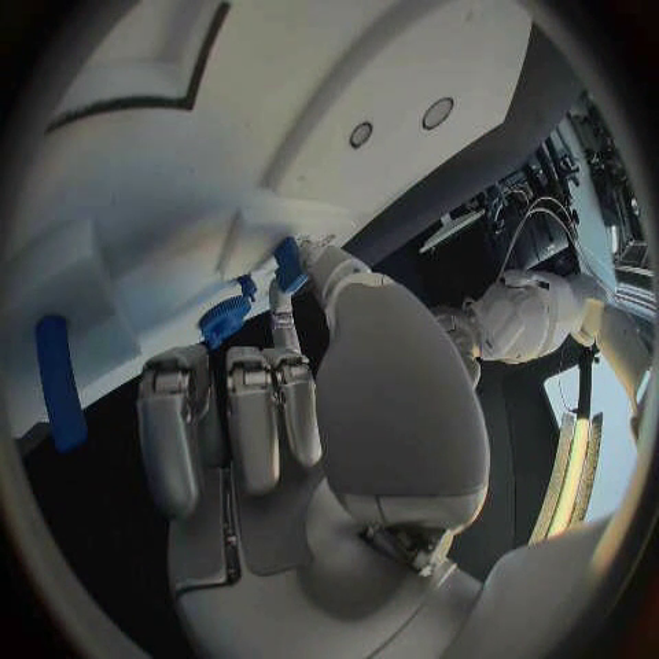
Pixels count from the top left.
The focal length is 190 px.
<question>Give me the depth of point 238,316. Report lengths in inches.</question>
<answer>7.2</answer>
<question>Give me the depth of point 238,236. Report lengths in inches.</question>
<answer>3.4</answer>
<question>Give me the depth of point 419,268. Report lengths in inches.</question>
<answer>81.6</answer>
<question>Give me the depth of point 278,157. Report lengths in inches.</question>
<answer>2.5</answer>
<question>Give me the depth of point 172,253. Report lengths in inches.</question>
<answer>2.7</answer>
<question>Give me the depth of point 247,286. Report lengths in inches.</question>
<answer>5.7</answer>
